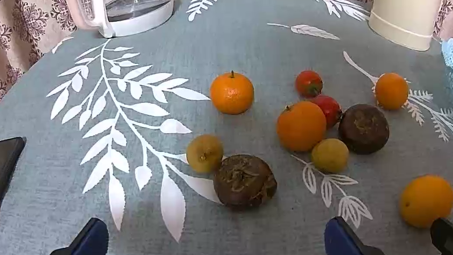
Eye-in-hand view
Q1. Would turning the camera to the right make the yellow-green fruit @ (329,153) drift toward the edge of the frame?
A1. no

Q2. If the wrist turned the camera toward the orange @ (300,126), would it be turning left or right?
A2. right

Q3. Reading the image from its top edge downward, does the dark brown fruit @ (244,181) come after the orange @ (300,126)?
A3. yes

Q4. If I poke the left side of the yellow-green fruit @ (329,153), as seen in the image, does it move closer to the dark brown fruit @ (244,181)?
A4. no

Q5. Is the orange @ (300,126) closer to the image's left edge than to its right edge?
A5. no

